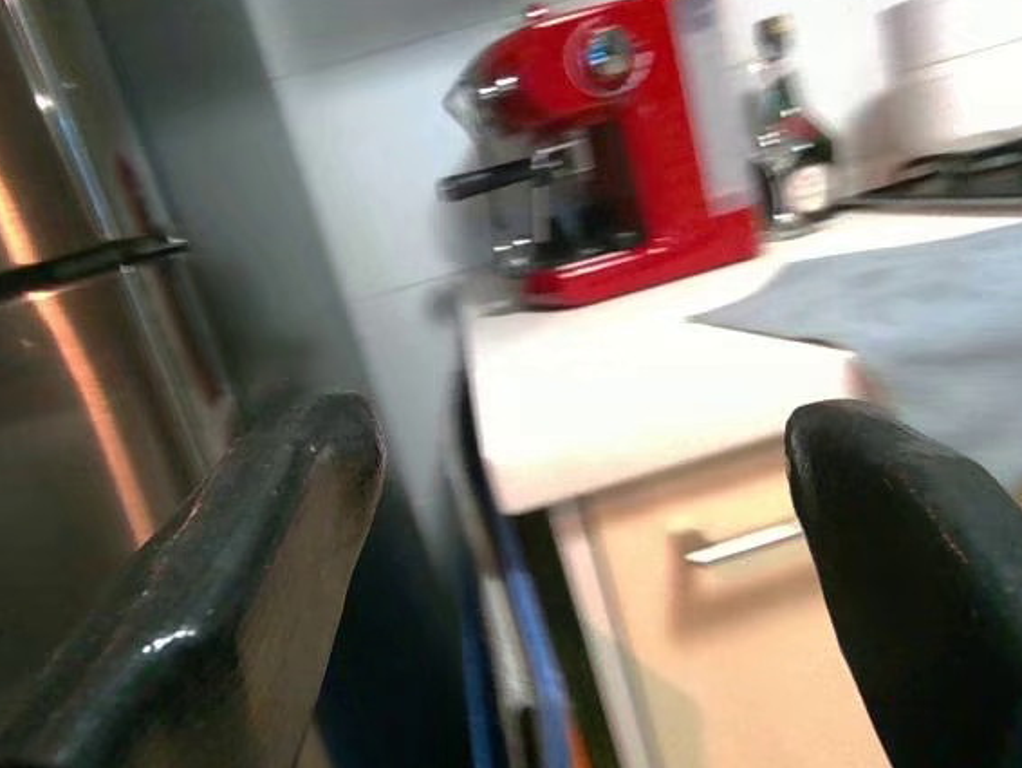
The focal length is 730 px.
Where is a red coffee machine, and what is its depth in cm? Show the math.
Location: (614, 100)
Edge pixels: (565, 15), (619, 293)
Size in the image = sqrt((619 - 565)^2 + (293 - 15)^2) = 283 px
Actual size ≈ 25.4 cm
Depth = focal length * actual size / size in the image = 730 * 25.4 / 283 = 65.5 cm
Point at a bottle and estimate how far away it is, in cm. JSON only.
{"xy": [795, 163], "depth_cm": 79.3}
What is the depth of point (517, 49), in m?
0.660
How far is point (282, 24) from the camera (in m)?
0.846
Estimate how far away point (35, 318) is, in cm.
29.7
